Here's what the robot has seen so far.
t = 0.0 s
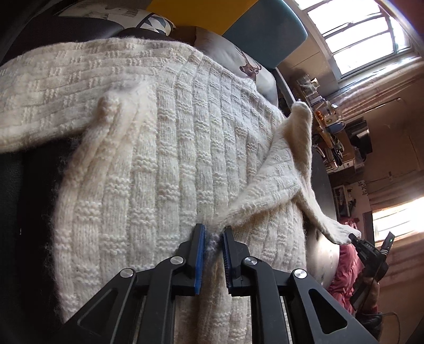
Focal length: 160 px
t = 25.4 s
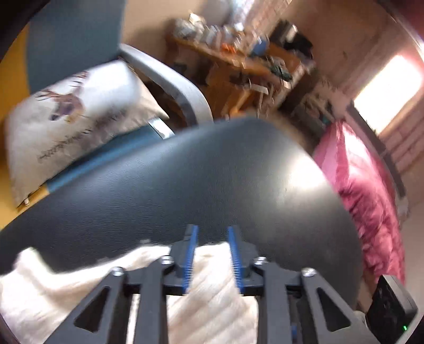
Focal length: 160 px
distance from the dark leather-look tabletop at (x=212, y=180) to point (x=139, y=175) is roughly 9 cm
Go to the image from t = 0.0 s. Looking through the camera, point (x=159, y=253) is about 9 cm away.
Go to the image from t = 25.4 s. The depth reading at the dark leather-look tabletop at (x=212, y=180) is 21 cm.
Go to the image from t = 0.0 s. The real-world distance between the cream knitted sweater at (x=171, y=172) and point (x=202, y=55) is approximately 18 cm.
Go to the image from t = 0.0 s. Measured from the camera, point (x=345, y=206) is 191 cm away.
